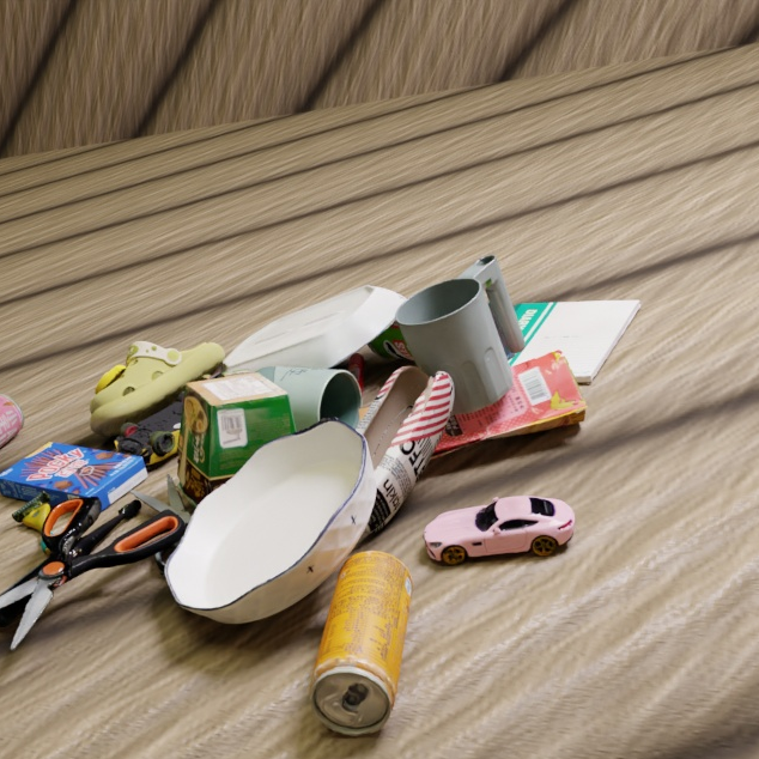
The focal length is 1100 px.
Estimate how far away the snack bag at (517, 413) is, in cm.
107.1
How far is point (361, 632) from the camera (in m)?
0.756
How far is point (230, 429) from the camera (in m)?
1.007
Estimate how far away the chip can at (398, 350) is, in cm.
119.5
